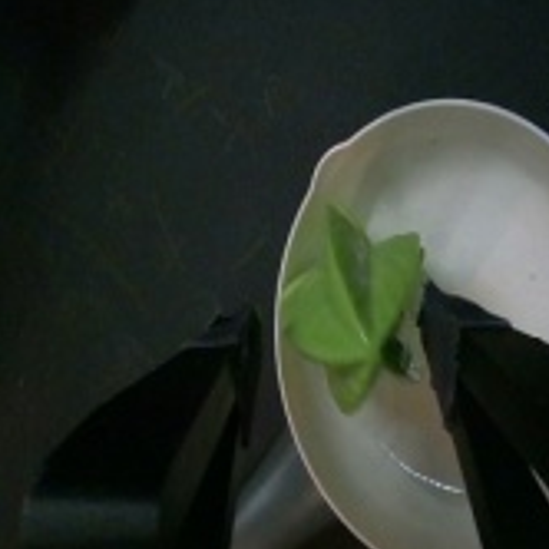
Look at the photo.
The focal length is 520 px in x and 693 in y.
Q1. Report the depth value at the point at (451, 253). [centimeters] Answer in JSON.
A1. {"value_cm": 18.0}

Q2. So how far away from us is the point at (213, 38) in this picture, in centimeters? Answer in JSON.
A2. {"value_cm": 23.5}

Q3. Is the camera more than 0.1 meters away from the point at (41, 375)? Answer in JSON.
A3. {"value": true}

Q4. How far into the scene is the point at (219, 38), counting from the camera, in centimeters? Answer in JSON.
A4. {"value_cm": 23.4}

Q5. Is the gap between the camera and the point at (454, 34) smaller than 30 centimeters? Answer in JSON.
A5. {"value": true}

